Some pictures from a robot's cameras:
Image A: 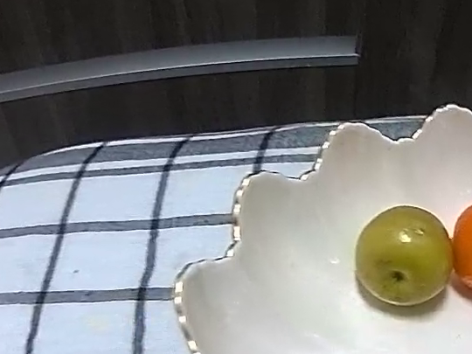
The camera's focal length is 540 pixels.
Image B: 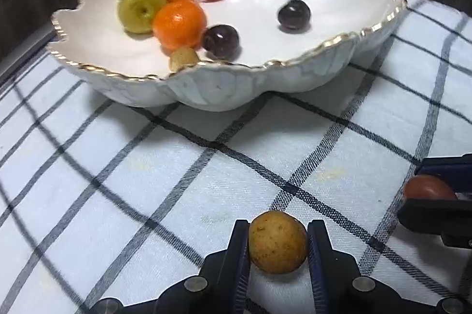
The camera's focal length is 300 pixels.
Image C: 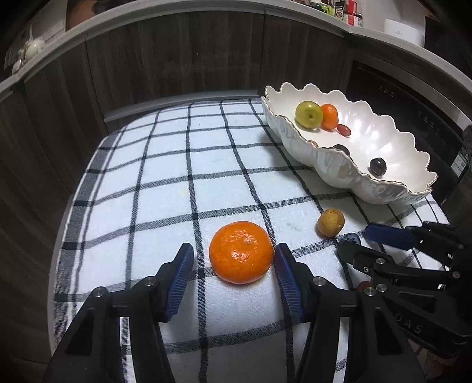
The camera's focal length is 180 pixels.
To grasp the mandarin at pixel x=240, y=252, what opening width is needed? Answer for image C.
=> Around 4.2cm.
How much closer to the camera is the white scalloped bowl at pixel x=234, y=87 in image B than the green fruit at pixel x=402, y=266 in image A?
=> 11.0cm.
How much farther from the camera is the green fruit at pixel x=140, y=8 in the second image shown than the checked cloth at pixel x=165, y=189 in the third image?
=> 3.5cm.
